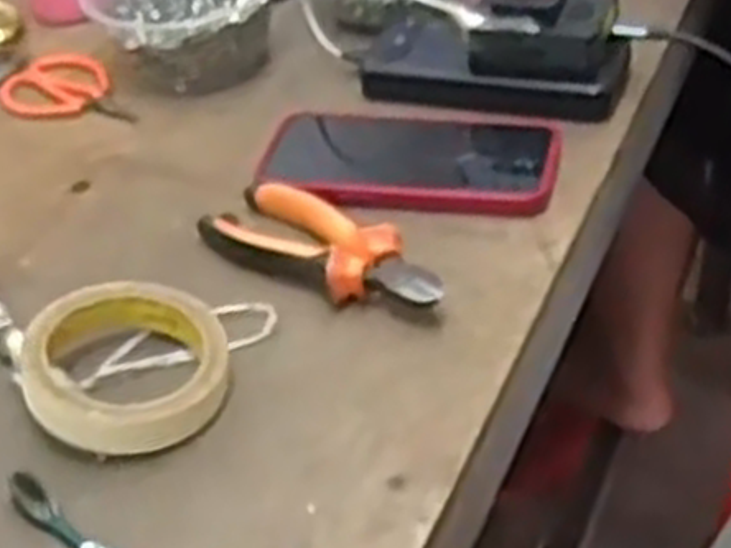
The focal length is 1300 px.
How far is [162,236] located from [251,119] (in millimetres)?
117

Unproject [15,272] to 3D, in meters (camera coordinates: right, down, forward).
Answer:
(-0.194, -0.001, 0.710)

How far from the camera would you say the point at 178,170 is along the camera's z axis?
2.540ft

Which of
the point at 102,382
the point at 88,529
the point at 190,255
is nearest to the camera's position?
the point at 88,529

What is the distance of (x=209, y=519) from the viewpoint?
56.1cm

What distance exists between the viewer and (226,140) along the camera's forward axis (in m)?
0.791

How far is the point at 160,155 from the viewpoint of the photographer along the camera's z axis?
0.790 metres

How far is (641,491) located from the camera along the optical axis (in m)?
1.391

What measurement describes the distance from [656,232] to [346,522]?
0.768m

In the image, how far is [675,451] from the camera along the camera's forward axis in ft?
4.640

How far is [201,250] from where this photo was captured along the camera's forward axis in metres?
0.702

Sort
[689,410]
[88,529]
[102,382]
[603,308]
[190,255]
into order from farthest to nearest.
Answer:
[689,410], [603,308], [190,255], [102,382], [88,529]

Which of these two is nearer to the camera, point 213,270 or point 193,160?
point 213,270

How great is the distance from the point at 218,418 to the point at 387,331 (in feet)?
0.321

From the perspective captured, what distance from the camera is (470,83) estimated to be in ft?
2.603

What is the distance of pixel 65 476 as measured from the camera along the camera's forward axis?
1.910 feet

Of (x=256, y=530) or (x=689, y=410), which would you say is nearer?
(x=256, y=530)

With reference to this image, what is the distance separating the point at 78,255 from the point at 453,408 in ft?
0.800

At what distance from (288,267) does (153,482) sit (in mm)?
154

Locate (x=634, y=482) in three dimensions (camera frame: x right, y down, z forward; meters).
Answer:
(0.284, 0.222, 1.394)

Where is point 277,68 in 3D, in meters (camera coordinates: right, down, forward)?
(-0.060, -0.139, 0.879)

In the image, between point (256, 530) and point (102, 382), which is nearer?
point (256, 530)

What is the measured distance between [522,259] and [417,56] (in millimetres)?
197
